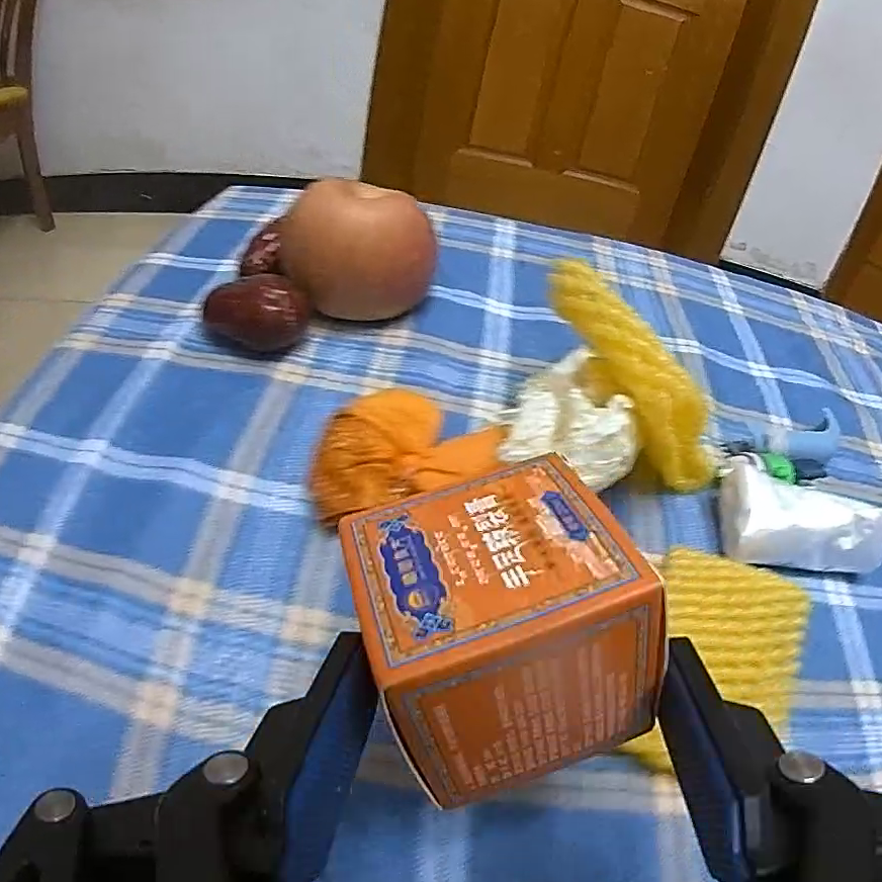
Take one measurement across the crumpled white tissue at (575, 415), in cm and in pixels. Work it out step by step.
Actual size: about 4.1 cm
Edges: (517, 396), (637, 436)
Size in pixels = sqrt((637 - 517)^2 + (436 - 396)^2) = 126 px
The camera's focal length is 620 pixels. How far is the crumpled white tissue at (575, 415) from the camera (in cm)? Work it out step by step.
Depth = focal length * actual size / size in pixels = 620 * 4.1 / 126 = 20.2 cm
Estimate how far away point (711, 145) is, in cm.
142.3
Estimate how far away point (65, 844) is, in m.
0.051
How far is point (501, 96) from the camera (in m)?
1.439
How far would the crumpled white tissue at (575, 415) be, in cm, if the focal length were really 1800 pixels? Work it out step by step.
Depth = focal length * actual size / size in pixels = 1800 * 4.1 / 126 = 58.6 cm
